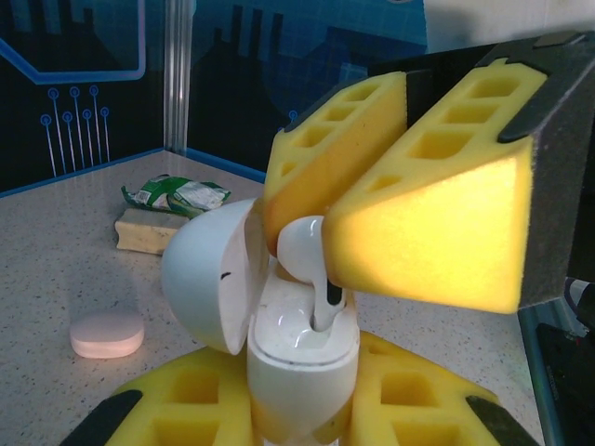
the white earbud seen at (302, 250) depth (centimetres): 7.2
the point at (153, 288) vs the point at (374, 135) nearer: point at (374, 135)
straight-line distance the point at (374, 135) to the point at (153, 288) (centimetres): 36.5
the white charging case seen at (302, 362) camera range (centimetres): 5.6
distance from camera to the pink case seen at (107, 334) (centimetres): 30.6
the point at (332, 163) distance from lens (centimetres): 8.9
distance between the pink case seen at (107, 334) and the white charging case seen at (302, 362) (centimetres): 30.7
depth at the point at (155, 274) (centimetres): 42.2
